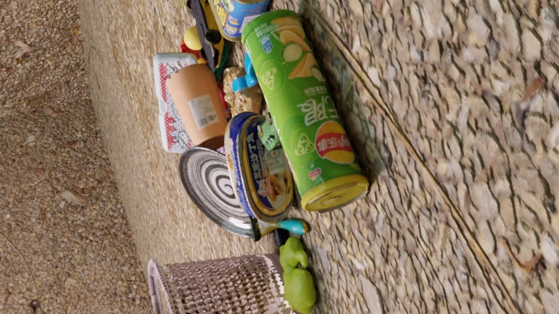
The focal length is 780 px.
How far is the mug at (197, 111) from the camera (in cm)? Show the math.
Edges: (184, 67), (216, 150)
Actual span across the view: about 13.7 cm
Span in the image = sqrt((216 - 184)^2 + (150 - 67)^2) = 89 px
Depth = focal length * actual span / span in the image = 780 * 13.7 / 89 = 120.1 cm
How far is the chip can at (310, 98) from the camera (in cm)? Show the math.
Edges: (257, 15), (338, 208)
Actual span across the view: about 22.2 cm
Span in the image = sqrt((338 - 257)^2 + (208 - 15)^2) = 209 px
Depth = focal length * actual span / span in the image = 780 * 22.2 / 209 = 82.9 cm
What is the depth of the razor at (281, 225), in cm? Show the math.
Edges: (251, 228), (309, 230)
Actual span across the view: about 7.8 cm
Span in the image = sqrt((309 - 251)^2 + (230 - 228)^2) = 58 px
Depth = focal length * actual span / span in the image = 780 * 7.8 / 58 = 104.9 cm
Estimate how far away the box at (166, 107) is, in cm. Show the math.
Edges: (175, 52), (169, 153)
Actual span across the view: about 18.0 cm
Span in the image = sqrt((175 - 169)^2 + (153 - 52)^2) = 101 px
Depth = focal length * actual span / span in the image = 780 * 18.0 / 101 = 139.0 cm
